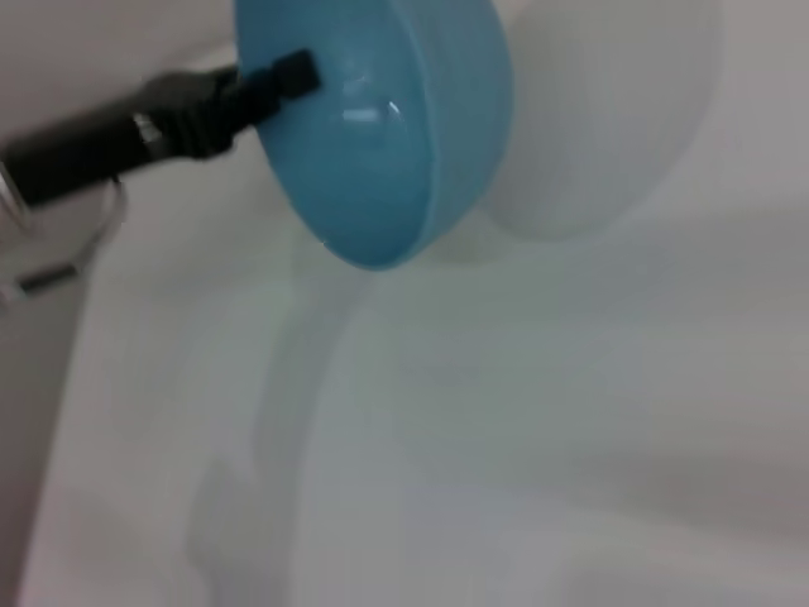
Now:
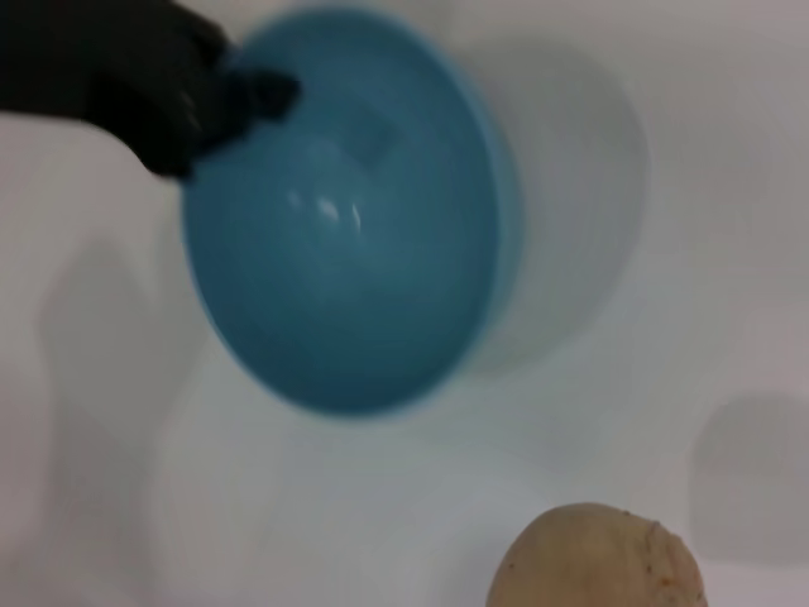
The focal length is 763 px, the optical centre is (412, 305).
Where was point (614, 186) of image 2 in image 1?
[595, 204]
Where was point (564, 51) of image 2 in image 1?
[528, 115]
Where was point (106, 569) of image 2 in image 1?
out of view
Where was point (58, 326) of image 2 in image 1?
[211, 480]
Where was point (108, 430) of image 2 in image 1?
[259, 558]
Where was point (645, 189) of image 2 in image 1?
[620, 197]
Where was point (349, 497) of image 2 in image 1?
[452, 556]
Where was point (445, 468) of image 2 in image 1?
[523, 502]
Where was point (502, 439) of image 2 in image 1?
[562, 458]
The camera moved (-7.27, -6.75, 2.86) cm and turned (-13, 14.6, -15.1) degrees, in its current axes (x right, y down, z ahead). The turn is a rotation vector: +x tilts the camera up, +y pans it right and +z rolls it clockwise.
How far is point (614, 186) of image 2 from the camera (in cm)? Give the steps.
In image 1: (595, 204)
Lens distortion: small
With the camera's turn undone = (595, 204) rotated by (13, -14.6, 15.1) degrees = (446, 55)
Disparity in x = 446 − 614 = -168 px
Pixels from centre = 446 − 412 = 34 px
Depth = (focal length × move right − pixels from centre × move ahead) / disparity = (763 × (-7.27) − 34 × 2.86) / (-168) = (-5547.01 − 97.24) / (-168) = -5644.25 / (-168) = 33.6 cm
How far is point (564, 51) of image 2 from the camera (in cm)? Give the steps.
In image 1: (528, 115)
Lens distortion: small
With the camera's turn undone = (528, 115) rotated by (13, -14.6, 15.1) degrees = (408, -63)
Disparity in x = 408 − 564 = -156 px
Pixels from centre = 408 − 412 = -4 px
Depth = (focal length × move right − pixels from centre × move ahead) / disparity = (763 × (-7.27) − (-4) × 2.86) / (-156) = (-5547.01 − (-11.44)) / (-156) = -5535.57 / (-156) = 35.5 cm
